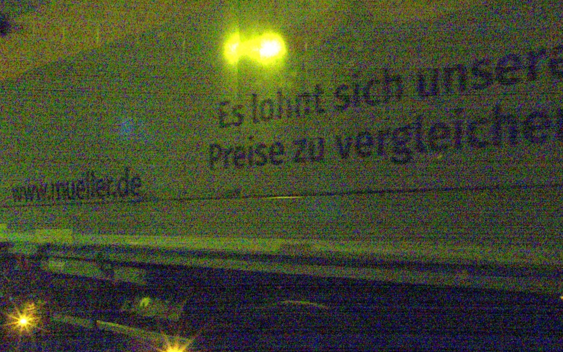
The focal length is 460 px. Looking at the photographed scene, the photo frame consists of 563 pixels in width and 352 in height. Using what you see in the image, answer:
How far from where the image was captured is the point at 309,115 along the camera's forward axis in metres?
2.08

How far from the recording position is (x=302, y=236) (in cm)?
206

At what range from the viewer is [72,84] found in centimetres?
331

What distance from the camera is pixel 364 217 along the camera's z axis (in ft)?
6.17

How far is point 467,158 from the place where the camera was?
155 cm

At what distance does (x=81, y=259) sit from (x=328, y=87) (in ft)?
7.34

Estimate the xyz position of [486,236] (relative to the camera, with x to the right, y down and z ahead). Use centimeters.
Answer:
(66, 18, 140)

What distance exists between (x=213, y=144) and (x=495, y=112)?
1337mm

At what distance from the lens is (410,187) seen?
5.16 feet

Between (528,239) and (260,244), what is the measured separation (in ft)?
3.80

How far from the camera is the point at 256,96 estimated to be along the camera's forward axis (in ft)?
7.04

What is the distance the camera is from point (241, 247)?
2.16 m

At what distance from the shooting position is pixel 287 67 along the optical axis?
2.13 meters

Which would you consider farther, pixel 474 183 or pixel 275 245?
pixel 275 245

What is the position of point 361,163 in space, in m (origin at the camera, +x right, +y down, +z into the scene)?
(0.31, -0.04, 1.76)

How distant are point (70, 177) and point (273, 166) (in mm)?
1796

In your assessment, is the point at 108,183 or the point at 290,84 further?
the point at 108,183

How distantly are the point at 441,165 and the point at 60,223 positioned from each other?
2723 millimetres

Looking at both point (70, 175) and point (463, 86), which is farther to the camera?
point (70, 175)

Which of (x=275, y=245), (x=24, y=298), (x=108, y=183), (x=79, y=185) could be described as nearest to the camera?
(x=275, y=245)

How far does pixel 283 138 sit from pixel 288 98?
0.18m

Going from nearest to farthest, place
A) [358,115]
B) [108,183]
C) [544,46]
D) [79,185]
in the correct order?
[544,46] → [358,115] → [108,183] → [79,185]

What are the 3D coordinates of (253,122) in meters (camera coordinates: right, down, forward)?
(-0.12, -0.23, 2.14)
